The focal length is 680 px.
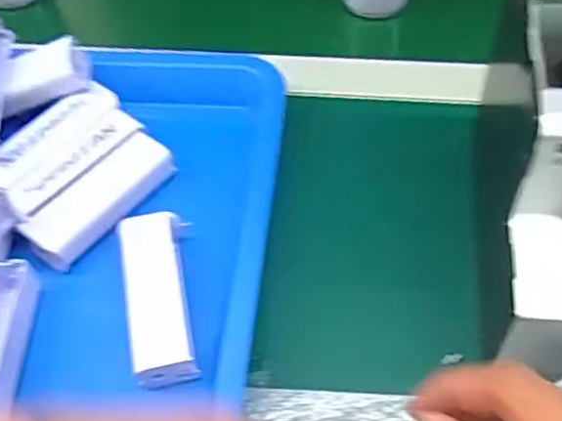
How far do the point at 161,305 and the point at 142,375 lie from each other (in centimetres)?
4.1

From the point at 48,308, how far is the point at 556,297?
0.290 metres

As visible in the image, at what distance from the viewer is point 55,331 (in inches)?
16.14

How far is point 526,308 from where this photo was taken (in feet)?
1.010

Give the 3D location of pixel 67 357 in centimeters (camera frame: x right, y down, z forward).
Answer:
(-12.7, 8.8, 40.5)

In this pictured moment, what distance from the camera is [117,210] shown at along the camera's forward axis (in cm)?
44.0

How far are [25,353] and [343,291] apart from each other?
20.1cm

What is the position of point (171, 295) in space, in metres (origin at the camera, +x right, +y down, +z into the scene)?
(-0.062, 0.048, 0.385)

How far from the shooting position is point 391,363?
0.426 meters

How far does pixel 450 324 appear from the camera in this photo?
0.421m

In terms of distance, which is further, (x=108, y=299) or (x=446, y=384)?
(x=108, y=299)

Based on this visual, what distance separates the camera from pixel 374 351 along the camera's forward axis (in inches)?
17.07

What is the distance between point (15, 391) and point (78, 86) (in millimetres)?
218

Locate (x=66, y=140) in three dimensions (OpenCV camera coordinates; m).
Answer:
(-0.143, -0.046, 0.467)

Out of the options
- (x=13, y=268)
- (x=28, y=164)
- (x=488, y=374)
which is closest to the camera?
(x=488, y=374)

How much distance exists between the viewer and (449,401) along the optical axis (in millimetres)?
246

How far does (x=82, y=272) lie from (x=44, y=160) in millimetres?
79

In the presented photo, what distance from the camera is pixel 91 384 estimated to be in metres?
0.399

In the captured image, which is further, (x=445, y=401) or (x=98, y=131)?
(x=98, y=131)

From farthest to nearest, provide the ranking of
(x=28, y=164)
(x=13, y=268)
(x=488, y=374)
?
1. (x=28, y=164)
2. (x=13, y=268)
3. (x=488, y=374)

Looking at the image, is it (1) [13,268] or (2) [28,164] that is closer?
(1) [13,268]

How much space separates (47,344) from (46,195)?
0.095 metres

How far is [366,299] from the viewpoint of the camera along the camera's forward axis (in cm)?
44.8
